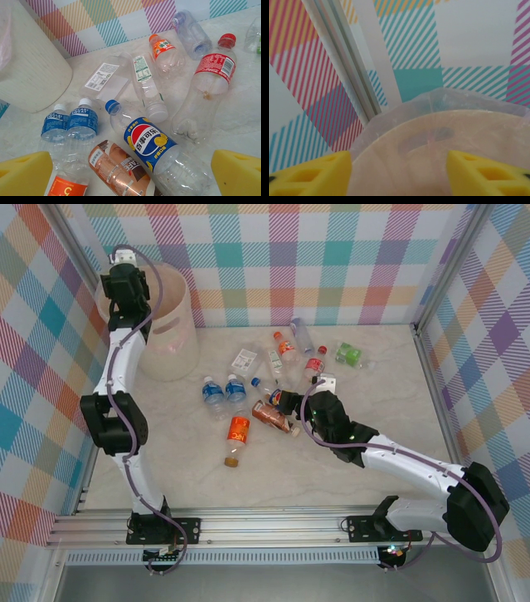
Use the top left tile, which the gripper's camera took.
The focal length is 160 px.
How would the gripper need to translate, in its own coordinates, for its tips to touch the brown-label bottle seen at x=118, y=167? Round it.
left by 2cm, down by 12cm, forward by 10cm
What's the sideways correction so the jaws line up with the blue Pepsi-label bottle seen at x=149, y=141? Round it.
right by 3cm
What's the distance between the gripper's fingertips and the red-label bottle seen at x=212, y=69? Round it.
approximately 24cm
